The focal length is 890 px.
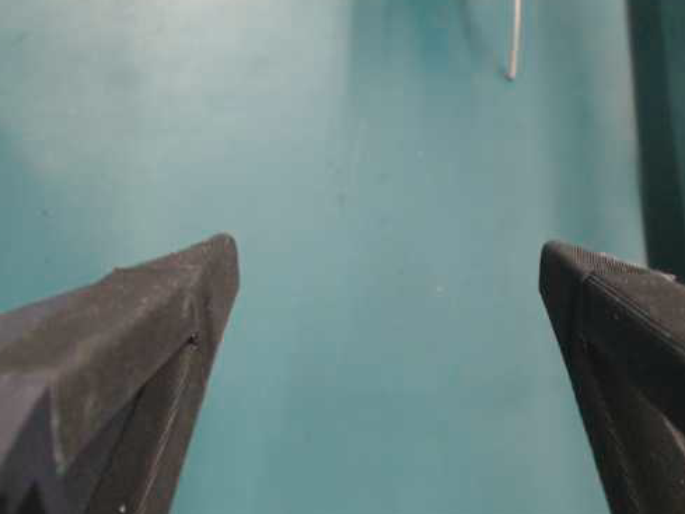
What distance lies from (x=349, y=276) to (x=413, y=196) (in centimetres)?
3.6

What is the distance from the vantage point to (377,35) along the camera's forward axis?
0.32 metres

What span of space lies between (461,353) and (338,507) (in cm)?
5.8

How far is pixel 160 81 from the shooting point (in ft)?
1.02

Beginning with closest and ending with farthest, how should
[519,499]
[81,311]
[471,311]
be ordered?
[81,311]
[519,499]
[471,311]

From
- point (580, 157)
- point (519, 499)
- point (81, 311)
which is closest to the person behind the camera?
point (81, 311)

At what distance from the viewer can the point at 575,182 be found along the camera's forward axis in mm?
296

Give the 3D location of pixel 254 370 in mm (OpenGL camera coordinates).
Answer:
(-26, -33, -264)

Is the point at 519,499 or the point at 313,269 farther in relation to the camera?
the point at 313,269

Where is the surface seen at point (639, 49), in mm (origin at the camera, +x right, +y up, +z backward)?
(109, 76, -322)

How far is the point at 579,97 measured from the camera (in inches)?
12.28

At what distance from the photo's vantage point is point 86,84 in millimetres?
310

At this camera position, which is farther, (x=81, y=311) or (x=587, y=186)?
(x=587, y=186)

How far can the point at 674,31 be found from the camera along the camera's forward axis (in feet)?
1.07

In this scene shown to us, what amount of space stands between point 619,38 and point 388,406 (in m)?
0.17

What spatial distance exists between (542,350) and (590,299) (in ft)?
0.46

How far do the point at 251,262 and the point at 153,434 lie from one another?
154 millimetres

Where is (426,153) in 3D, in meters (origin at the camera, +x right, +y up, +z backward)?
(0.028, 0.035, -0.300)

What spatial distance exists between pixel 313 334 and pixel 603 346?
5.89 inches

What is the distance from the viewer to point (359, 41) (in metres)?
0.32

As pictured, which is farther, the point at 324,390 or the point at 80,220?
the point at 80,220

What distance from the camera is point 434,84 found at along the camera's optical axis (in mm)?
313

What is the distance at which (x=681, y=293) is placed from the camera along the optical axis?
4.84 inches
